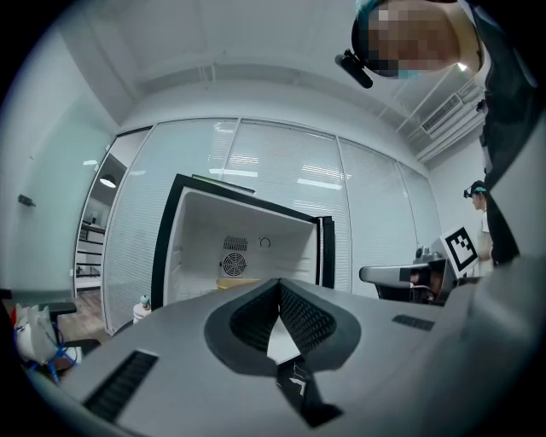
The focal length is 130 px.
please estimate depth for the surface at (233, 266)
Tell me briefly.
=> Roughly 41.6 cm.
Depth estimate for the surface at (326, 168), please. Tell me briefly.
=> Approximately 109.6 cm.
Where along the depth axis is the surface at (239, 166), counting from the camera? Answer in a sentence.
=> That's 98.8 cm.
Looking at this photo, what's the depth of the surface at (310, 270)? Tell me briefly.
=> 37.7 cm or so.
